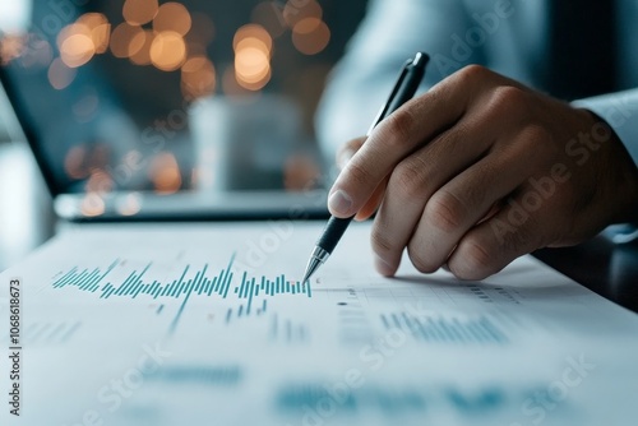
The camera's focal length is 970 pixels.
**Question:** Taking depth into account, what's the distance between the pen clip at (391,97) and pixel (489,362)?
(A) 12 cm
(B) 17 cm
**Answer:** (B) 17 cm

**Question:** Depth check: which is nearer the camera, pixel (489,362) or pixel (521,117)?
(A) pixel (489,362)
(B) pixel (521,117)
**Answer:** (A) pixel (489,362)

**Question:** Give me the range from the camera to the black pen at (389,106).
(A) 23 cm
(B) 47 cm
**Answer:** (B) 47 cm

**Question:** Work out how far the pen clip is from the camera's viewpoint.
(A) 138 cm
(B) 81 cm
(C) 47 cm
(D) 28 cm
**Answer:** (C) 47 cm

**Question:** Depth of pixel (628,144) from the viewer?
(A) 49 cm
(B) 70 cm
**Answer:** (A) 49 cm

